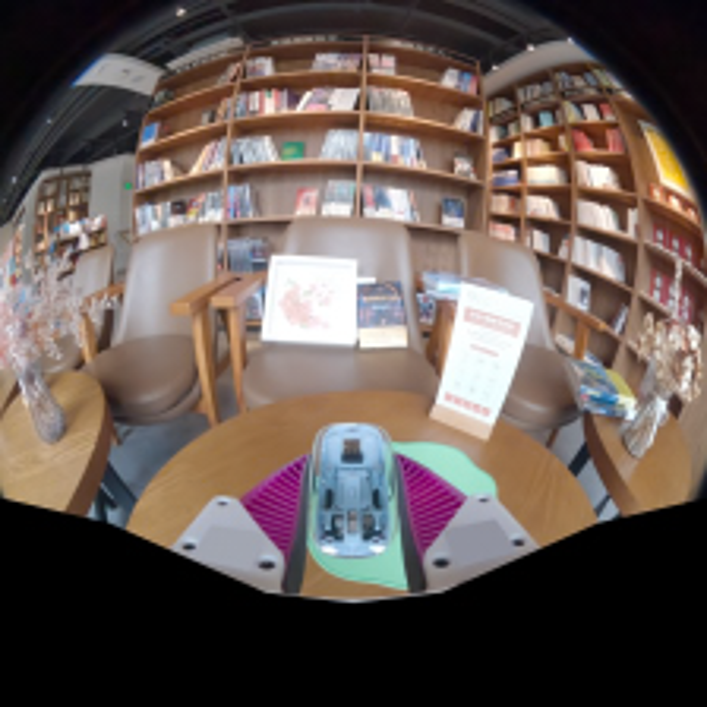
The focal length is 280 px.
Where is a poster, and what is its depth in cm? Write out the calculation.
Position in the image: (310, 301)
Endpoints: (266, 301), (355, 301)
Apparent size = 355 - 266 = 89 px
Real size: about 28.6 cm
Distance = focal length * real size / apparent size = 280 * 28.6 / 89 = 90.0 cm
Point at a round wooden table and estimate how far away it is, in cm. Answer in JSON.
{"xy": [222, 459], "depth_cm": 31.8}
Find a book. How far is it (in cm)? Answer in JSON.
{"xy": [383, 310], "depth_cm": 88.1}
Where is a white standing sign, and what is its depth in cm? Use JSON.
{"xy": [481, 358], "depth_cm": 36.0}
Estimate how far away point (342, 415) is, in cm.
42.4
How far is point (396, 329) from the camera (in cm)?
87.4
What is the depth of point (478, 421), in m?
0.39
